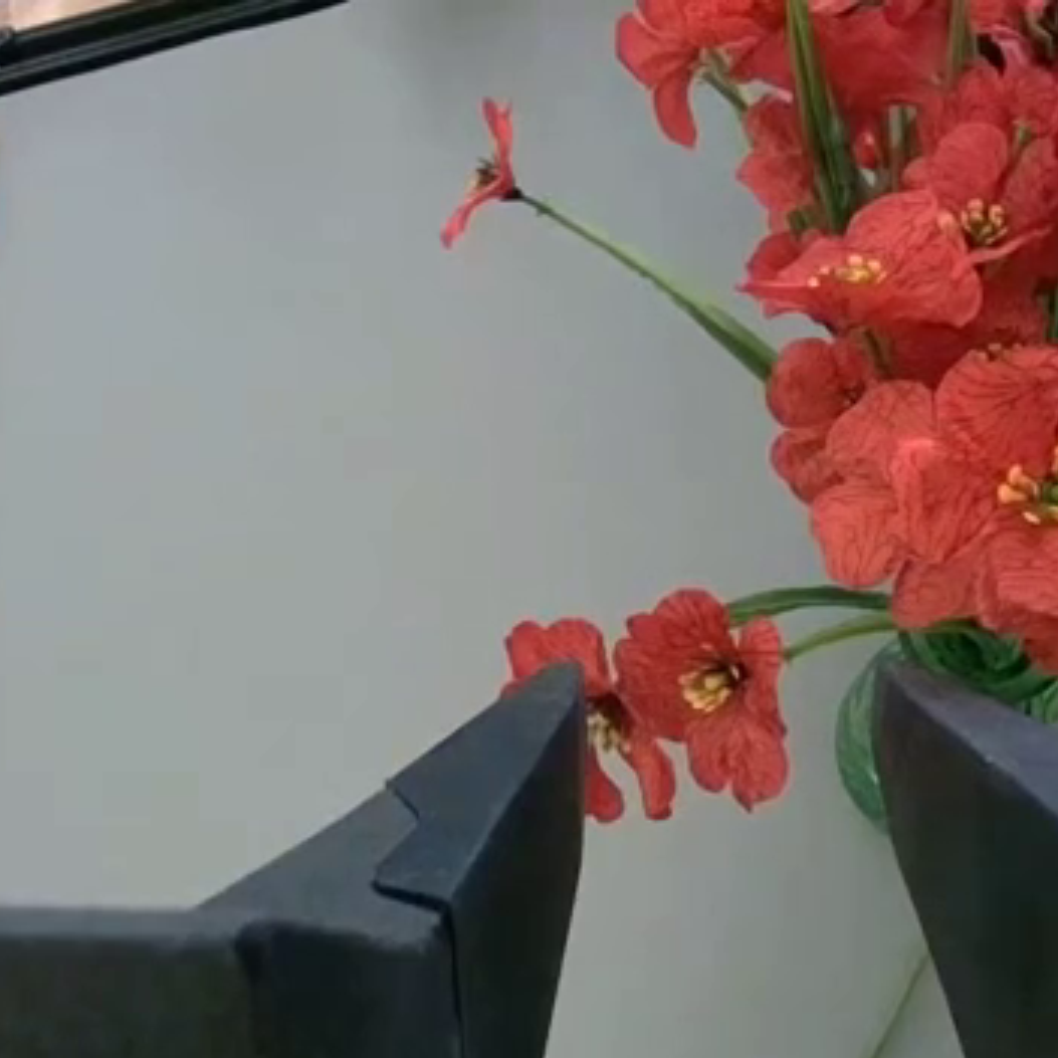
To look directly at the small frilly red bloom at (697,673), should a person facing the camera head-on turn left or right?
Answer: left
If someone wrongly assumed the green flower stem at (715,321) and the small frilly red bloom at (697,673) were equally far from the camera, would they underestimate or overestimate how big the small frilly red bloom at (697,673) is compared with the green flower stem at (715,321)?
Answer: overestimate
